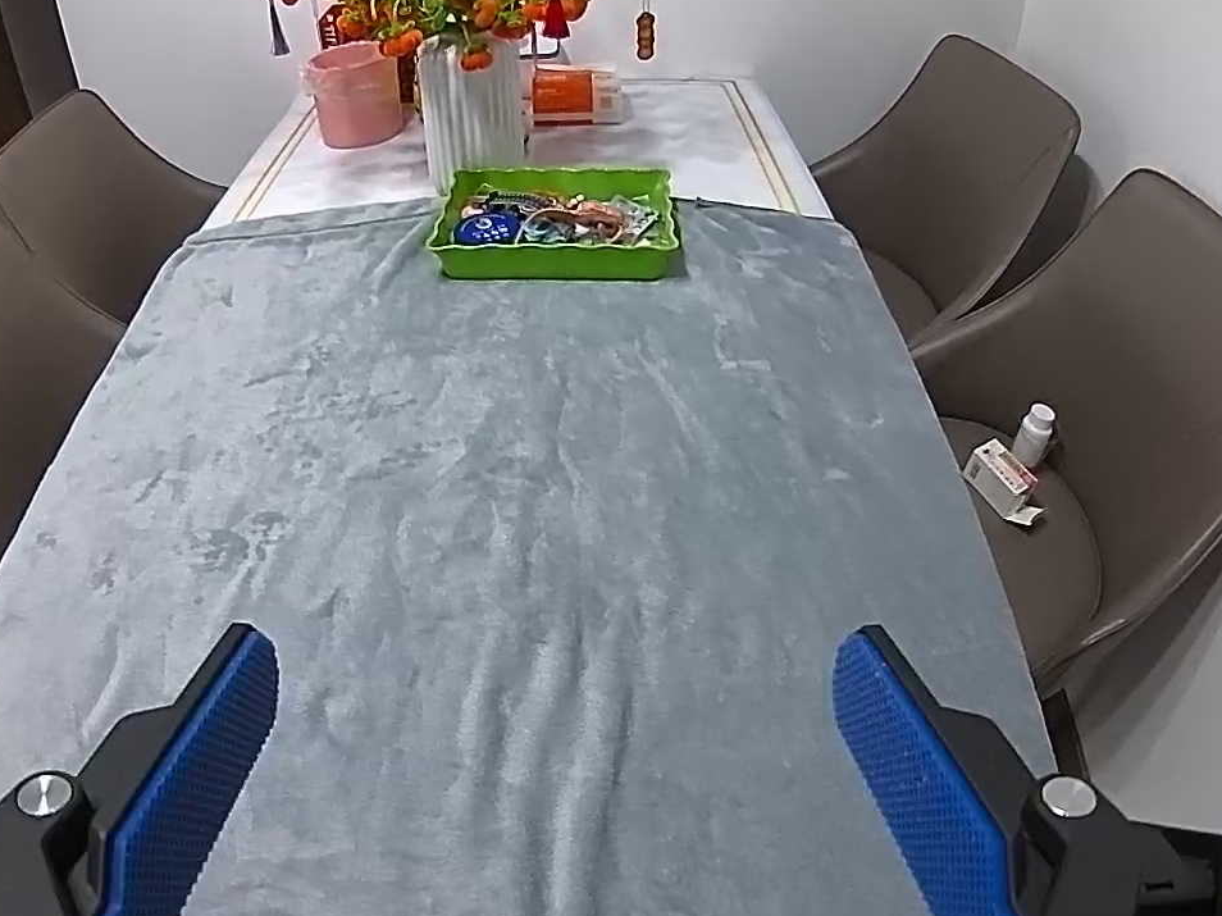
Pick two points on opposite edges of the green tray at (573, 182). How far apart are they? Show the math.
True size ≈ 25.1 cm
Edges: (437, 222), (675, 224)
Size in the image = sqrt((675 - 437)^2 + (224 - 222)^2) = 238 px
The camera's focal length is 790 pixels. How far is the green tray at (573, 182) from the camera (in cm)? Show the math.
Distance from the camera = focal length * true size / size in the image = 790 * 25.1 / 238 = 83.3 cm
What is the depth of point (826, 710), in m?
0.45
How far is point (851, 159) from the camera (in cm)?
127.4
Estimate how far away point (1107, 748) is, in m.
0.94
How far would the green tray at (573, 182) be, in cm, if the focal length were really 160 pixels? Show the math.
Distance from the camera = focal length * true size / size in the image = 160 * 25.1 / 238 = 16.9 cm
